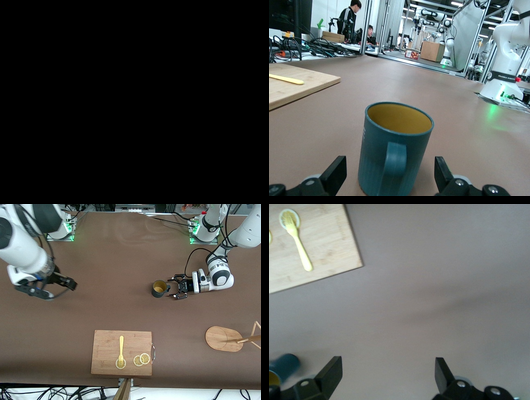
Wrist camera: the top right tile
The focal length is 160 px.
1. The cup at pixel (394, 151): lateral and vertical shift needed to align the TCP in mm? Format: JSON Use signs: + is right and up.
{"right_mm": 5, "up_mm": 18}
